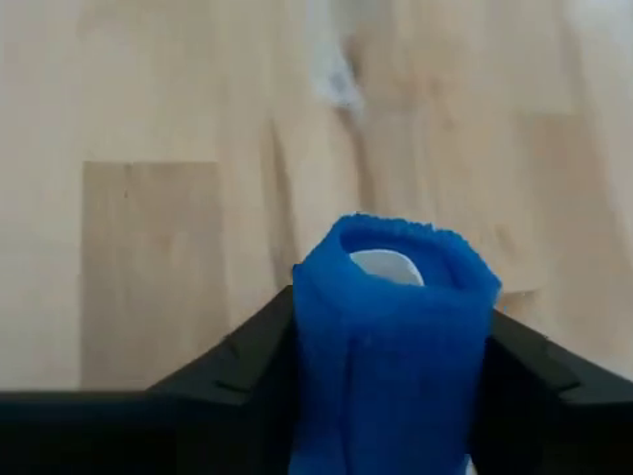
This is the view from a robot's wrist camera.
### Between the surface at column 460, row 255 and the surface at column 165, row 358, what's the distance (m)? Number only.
0.099

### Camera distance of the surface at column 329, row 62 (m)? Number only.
0.180

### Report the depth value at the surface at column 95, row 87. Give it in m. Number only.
0.153

